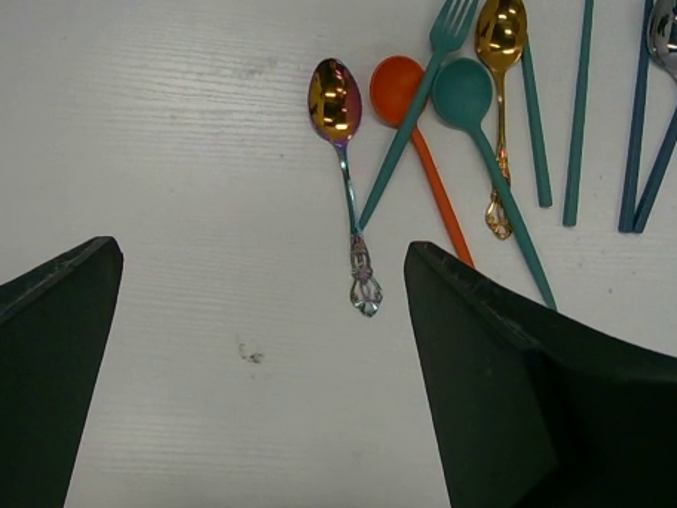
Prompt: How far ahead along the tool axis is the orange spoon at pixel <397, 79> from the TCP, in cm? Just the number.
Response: 20.6

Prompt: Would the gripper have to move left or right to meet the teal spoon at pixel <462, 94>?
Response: right

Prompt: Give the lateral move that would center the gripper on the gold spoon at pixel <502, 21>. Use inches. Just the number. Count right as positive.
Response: +5.7

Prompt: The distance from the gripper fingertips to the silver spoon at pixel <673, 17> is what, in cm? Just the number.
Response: 36.4

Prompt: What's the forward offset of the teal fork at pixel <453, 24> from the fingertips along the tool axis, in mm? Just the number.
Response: 247

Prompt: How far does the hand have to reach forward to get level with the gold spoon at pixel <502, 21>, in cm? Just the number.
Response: 23.6

